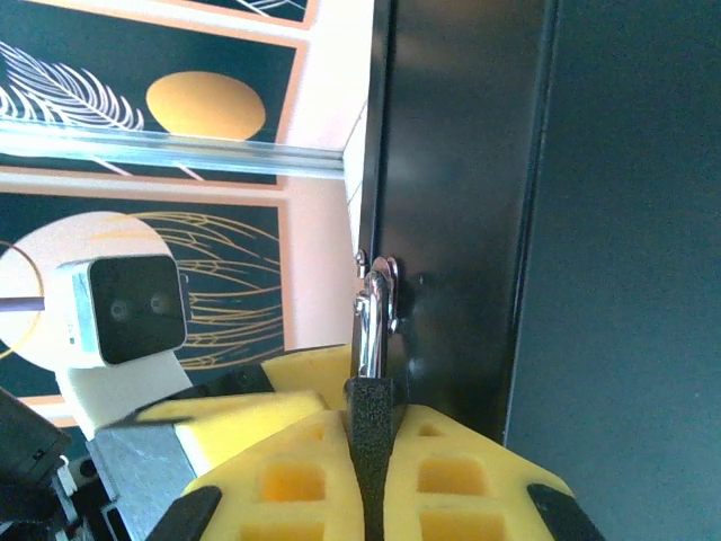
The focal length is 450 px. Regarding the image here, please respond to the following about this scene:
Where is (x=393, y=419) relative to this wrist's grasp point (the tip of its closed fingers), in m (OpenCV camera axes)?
(0.004, -0.009, -0.013)

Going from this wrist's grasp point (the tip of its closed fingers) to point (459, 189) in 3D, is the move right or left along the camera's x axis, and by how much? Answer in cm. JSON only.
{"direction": "right", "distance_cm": 2.3}

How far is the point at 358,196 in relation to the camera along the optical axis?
713mm

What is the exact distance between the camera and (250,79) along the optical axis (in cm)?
65.8

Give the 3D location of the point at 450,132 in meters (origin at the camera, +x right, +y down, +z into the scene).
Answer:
(0.024, -0.038, 0.118)

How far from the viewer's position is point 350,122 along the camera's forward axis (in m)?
0.761

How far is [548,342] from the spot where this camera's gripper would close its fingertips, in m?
0.043

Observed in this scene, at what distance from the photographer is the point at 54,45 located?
0.567m

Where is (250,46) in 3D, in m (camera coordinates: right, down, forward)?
(-0.150, -0.313, 0.606)

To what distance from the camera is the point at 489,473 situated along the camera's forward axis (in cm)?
6.6

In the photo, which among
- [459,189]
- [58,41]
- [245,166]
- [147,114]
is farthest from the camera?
[245,166]

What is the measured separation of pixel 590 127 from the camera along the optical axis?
0.087 metres

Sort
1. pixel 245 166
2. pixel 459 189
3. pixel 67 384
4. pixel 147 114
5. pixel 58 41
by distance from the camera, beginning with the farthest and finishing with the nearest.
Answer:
1. pixel 245 166
2. pixel 147 114
3. pixel 58 41
4. pixel 67 384
5. pixel 459 189

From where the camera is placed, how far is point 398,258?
0.470 ft

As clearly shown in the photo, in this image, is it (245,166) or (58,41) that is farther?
(245,166)

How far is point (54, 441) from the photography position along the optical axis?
202mm

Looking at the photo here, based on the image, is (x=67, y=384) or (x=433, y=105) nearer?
(x=433, y=105)

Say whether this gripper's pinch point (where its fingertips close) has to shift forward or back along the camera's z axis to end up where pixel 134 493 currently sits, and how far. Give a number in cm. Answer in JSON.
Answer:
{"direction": "forward", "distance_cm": 3.2}

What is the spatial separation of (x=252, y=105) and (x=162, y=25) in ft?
0.572

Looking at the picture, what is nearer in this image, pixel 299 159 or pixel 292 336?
pixel 292 336

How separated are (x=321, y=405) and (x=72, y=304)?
0.358ft

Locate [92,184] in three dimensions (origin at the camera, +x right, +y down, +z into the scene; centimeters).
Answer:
(-43.1, -14.7, 71.2)

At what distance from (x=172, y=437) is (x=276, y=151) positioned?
748mm

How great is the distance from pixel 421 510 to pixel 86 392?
151 millimetres

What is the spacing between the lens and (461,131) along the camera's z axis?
4.45 inches

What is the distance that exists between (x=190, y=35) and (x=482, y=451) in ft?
2.160

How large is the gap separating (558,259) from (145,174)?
0.786 m
